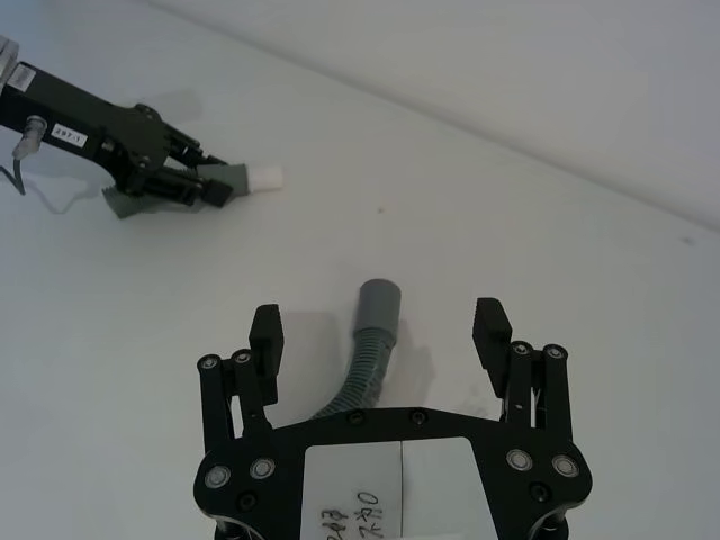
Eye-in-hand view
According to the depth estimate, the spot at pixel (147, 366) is 27.4 centimetres from the camera.
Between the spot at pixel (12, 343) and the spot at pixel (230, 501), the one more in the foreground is the spot at pixel (230, 501).
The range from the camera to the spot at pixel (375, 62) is 46.2 centimetres.
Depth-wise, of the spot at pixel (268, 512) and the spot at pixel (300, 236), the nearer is the spot at pixel (268, 512).
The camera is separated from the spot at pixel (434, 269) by 34.3 centimetres.
